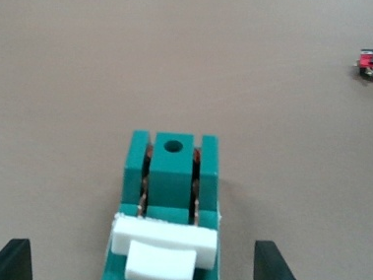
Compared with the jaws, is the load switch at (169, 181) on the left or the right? right
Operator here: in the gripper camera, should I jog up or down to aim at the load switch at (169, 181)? up
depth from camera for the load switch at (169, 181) 0.161 m
